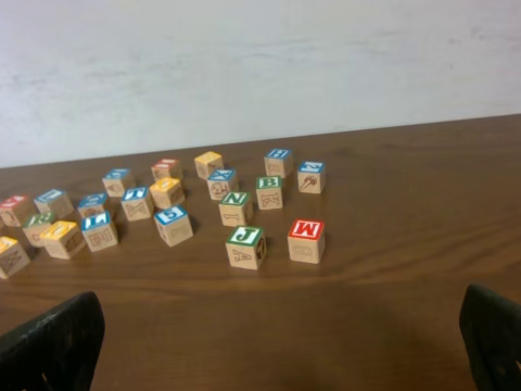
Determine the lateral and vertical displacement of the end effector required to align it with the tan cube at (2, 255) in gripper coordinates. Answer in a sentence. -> It's 11.3 inches to the left and 5.5 inches down in the gripper's frame.
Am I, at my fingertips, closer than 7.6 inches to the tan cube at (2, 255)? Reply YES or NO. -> NO
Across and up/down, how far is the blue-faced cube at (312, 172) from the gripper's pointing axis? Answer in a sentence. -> It's 1.7 inches to the right and 3.4 inches down in the gripper's frame.
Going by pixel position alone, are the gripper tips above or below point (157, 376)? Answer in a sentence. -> In the camera image, the gripper tips are above point (157, 376).
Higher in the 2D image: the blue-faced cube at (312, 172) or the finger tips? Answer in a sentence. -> The blue-faced cube at (312, 172) is higher in the 2D image.
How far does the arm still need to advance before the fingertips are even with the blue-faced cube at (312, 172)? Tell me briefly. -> Approximately 13.3 inches.
